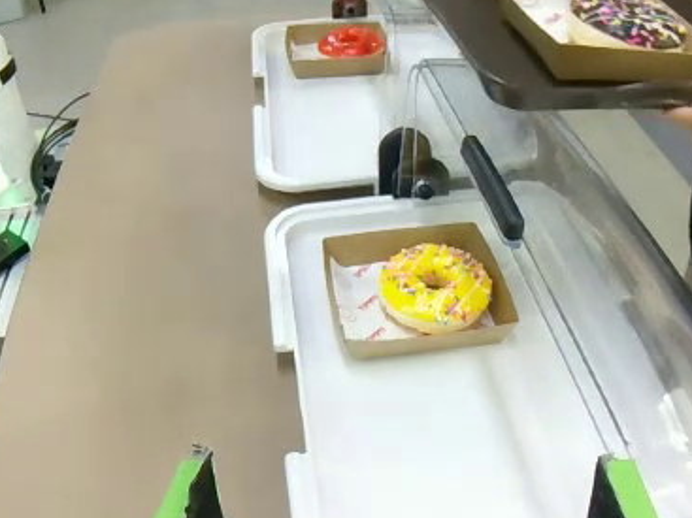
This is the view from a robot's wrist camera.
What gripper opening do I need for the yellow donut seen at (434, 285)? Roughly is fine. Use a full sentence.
Edge to edge, the yellow donut seen at (434, 285) spans 0.09 metres.

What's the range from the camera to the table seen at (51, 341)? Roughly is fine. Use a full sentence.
Measured from the camera, the table seen at (51, 341) is 0.57 metres away.

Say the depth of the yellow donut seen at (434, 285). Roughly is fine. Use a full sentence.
The image puts the yellow donut seen at (434, 285) at a depth of 0.57 metres.

